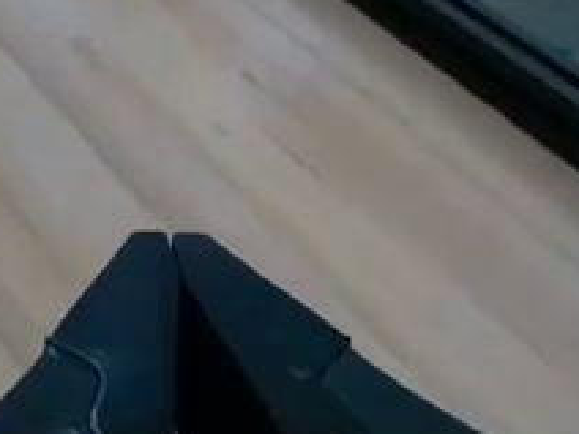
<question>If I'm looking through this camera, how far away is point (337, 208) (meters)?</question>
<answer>around 0.270 meters</answer>
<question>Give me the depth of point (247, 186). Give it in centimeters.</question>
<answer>around 26.7 centimeters</answer>
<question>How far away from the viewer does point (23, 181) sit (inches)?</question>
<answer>around 9.6 inches</answer>
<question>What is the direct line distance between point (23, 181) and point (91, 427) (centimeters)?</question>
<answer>around 19.4 centimeters</answer>
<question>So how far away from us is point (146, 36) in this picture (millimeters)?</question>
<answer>around 303 millimeters</answer>
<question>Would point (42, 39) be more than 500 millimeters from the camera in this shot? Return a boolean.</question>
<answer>false</answer>
